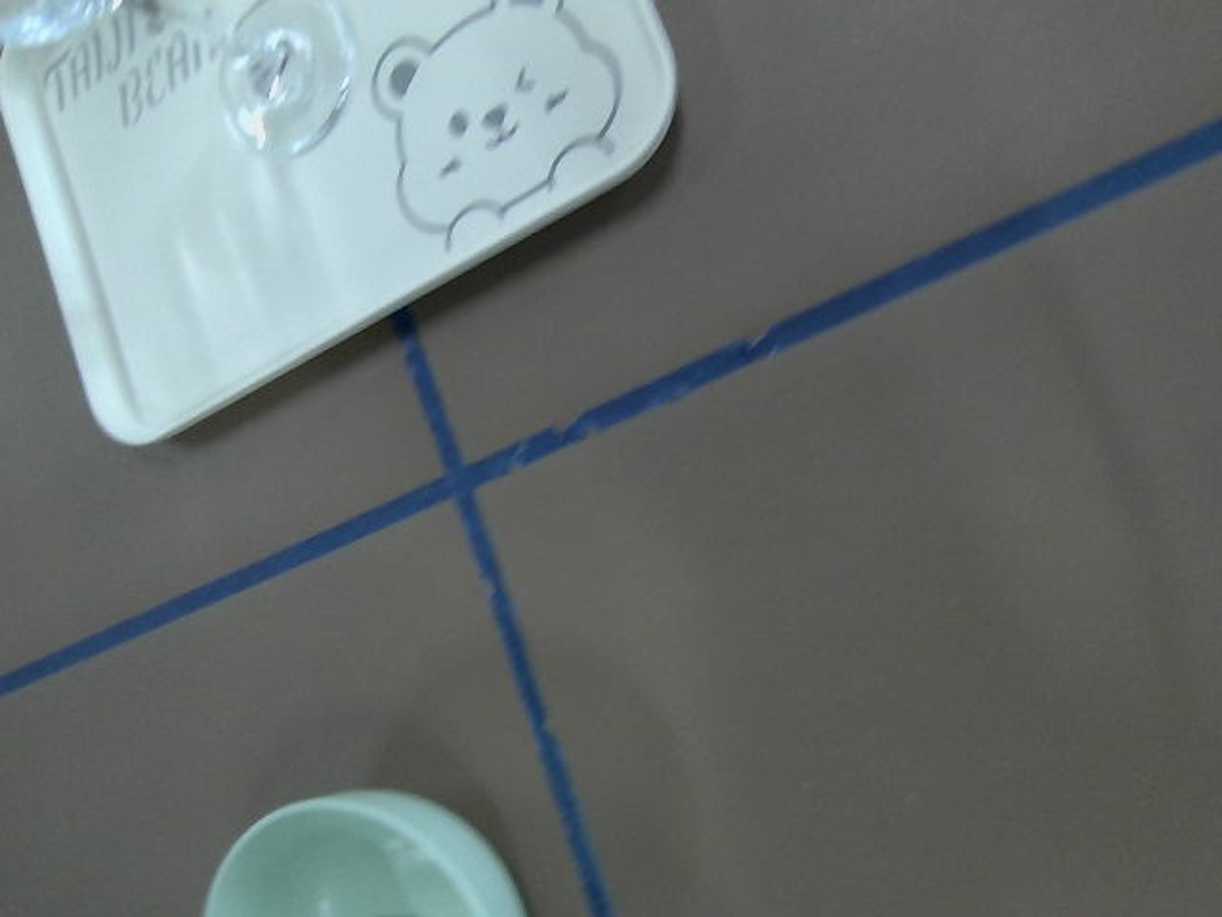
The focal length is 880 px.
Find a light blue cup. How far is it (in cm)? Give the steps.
Position in the image: (350, 854)
Opposite edges: (230, 853), (493, 853)
Apparent span = 493 - 230 = 263 px
Real span ≈ 10.3 cm
Distance from the camera = focal length * real span / apparent span = 880 * 10.3 / 263 = 34.5 cm
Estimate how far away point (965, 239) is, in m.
0.29
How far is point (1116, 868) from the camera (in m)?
0.28
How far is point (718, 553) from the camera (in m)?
0.33
